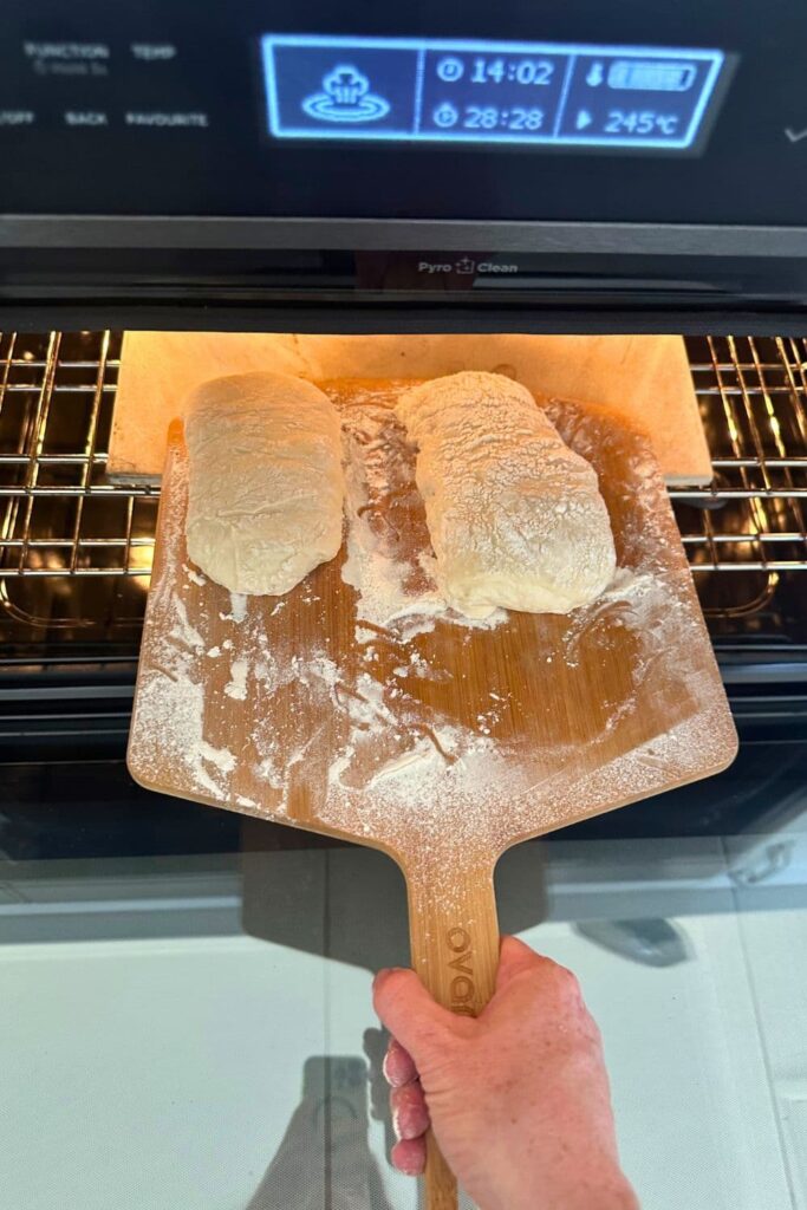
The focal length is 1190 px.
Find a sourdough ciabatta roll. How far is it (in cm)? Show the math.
Location: (505, 500)
Endpoints: (440, 379), (567, 611)
Apparent size = sqrt((567 - 440)^2 + (611 - 379)^2) = 264 px
True size: about 15.5 cm
Depth = focal length * true size / apparent size = 1190 * 15.5 / 264 = 69.9 cm
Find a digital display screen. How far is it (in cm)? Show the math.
Location: (487, 92)
Endpoints: (268, 85), (711, 96)
Apparent size = sqrt((711 - 268)^2 + (96 - 85)^2) = 443 px
True size: about 17.6 cm
Depth = focal length * true size / apparent size = 1190 * 17.6 / 443 = 47.3 cm
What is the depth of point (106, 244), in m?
0.513
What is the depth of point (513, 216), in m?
0.513
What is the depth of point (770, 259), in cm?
54.2
